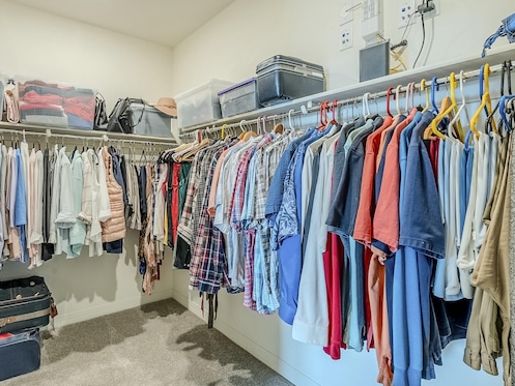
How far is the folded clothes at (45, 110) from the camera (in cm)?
233.2
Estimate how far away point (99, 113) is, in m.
2.705
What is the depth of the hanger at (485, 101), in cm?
102.2
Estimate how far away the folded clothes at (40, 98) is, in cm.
232.6
